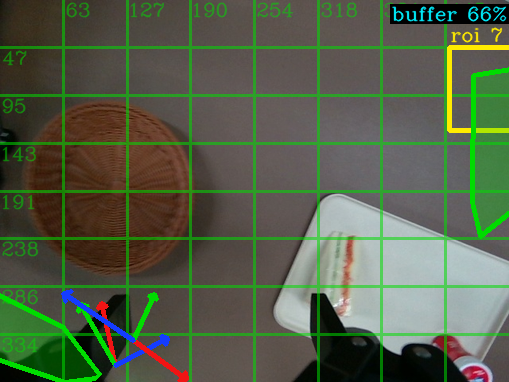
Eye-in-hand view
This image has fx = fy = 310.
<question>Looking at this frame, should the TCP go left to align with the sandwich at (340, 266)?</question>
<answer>no</answer>
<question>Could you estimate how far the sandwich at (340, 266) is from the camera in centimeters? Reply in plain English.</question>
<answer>The z-distance from the camera to the sandwich at (340, 266) is 55.0 centimeters.</answer>
